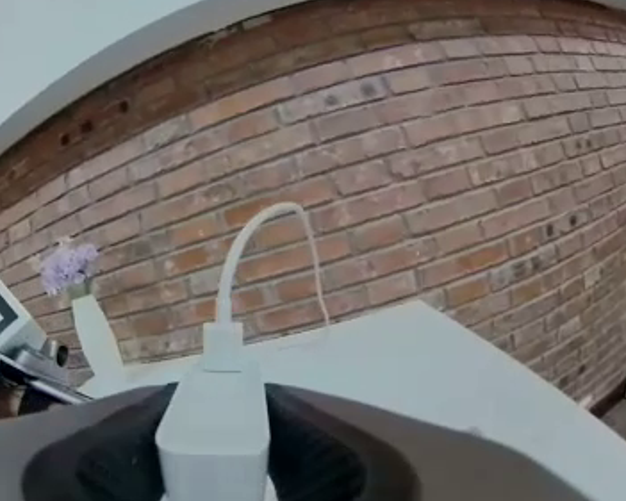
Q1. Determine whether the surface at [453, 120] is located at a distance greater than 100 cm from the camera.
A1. No

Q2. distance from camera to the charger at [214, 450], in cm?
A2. Approx. 6.4 cm

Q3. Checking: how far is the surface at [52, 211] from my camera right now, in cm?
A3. Approx. 48.9 cm

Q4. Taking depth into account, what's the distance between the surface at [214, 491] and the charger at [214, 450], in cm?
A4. Approx. 1.7 cm

